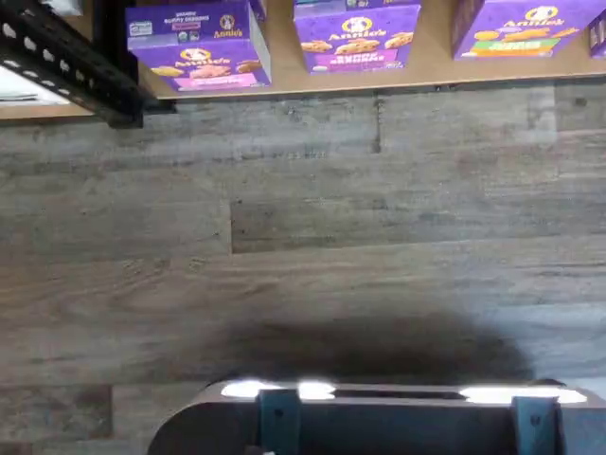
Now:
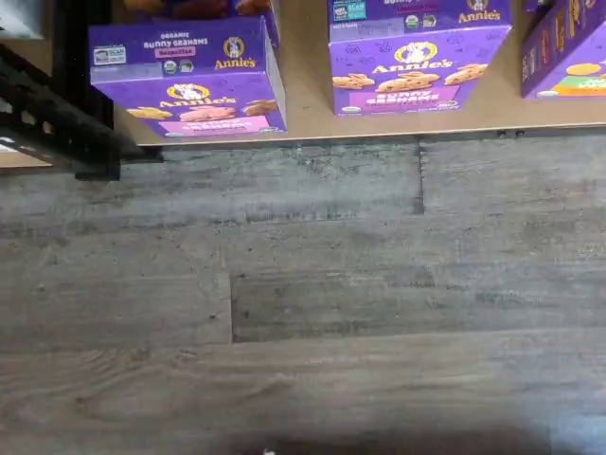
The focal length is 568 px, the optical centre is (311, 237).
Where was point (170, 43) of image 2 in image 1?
[183, 19]
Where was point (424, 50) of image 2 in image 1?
[363, 23]
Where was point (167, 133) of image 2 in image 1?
[180, 87]
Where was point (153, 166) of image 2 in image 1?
[169, 116]
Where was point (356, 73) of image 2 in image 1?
[317, 40]
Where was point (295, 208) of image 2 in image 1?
[280, 148]
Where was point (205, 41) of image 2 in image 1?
[207, 17]
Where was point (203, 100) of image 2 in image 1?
[206, 60]
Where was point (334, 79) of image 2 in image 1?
[302, 44]
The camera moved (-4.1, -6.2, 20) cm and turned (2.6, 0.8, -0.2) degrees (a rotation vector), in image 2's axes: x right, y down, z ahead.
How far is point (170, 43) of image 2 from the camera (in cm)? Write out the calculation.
Match in image 1: (183, 19)
Lens distortion: small
Without the rotation = (183, 19) rotated by (-2.6, -0.8, 0.2) degrees = (177, 47)
Parallax in x = 177 - 170 = 7 px, too small to triangulate
Estimated depth: about 44.2 cm
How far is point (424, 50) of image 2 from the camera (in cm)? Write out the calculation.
Match in image 1: (363, 23)
Lens distortion: small
Without the rotation = (363, 23) rotated by (-2.6, -0.8, 0.2) degrees = (355, 52)
Parallax in x = 355 - 424 = -69 px
Pixels from centre = 355 - 311 = 44 px
Depth = (focal length * move right - pixels from centre * move ahead) / parallax = (568 * (-4.1) - 44 * 20) / (-69) = (-2328.8 - 880) / (-69) = -3208.8 / (-69) = 46.5 cm
